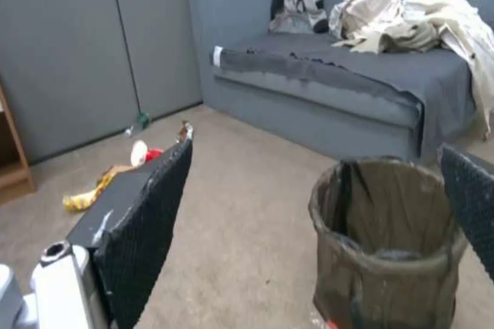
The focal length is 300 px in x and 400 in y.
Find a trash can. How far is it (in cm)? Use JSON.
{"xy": [393, 242], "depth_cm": 61.2}
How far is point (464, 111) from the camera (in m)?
1.062
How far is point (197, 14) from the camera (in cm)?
171.0
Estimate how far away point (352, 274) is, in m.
0.416
